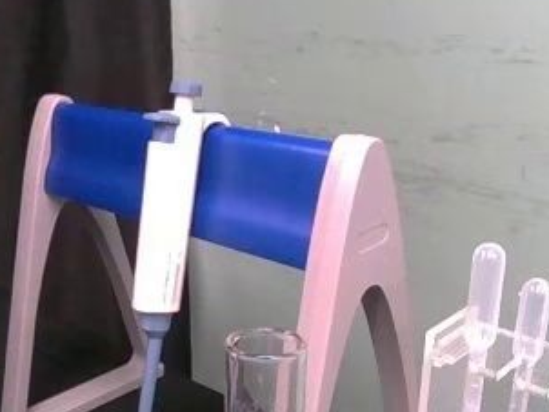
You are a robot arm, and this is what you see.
Relative to the camera, the point at 193,391 sits at a depth of 652 millimeters.
Relative to the camera, the point at 515,86 sits at a depth of 724 millimeters.
Relative to the camera, the point at 204,282 sits at a depth of 1074 millimeters.
